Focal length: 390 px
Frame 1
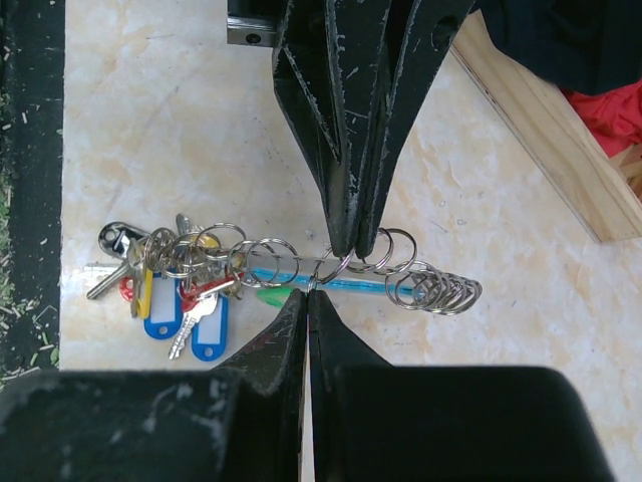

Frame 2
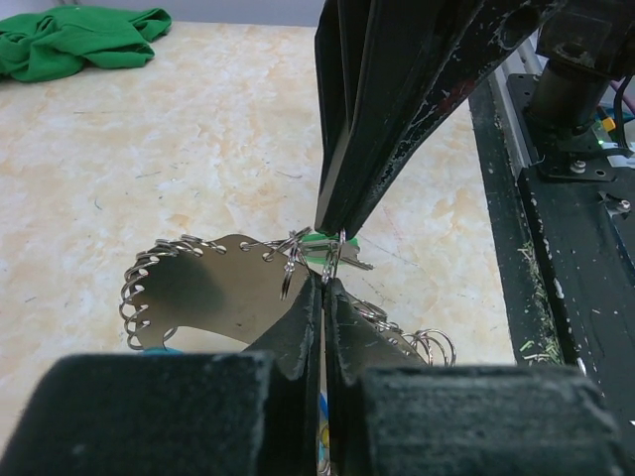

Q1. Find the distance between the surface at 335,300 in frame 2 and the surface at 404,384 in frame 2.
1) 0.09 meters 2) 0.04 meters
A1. 1) 0.09 meters

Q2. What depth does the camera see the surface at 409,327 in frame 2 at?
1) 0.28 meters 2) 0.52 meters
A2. 1) 0.28 meters

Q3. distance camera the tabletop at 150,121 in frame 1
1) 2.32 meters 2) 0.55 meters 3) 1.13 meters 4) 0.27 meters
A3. 4) 0.27 meters

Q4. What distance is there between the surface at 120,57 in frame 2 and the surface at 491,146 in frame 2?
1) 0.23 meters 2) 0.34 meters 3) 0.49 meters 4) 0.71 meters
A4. 3) 0.49 meters

